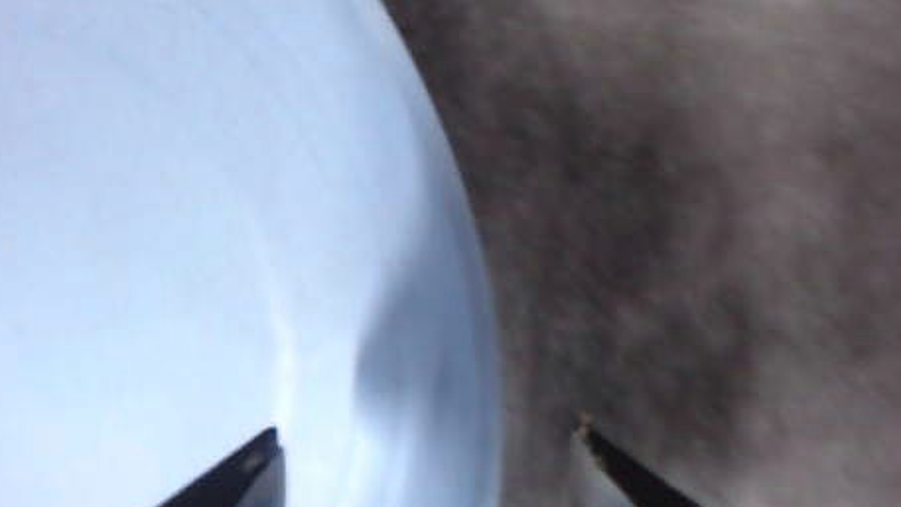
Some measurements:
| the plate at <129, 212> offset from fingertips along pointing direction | 1.5 in |
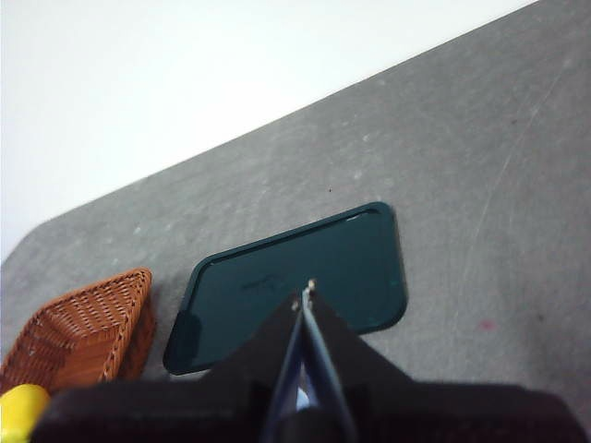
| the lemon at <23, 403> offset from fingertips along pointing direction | 8.6 in |
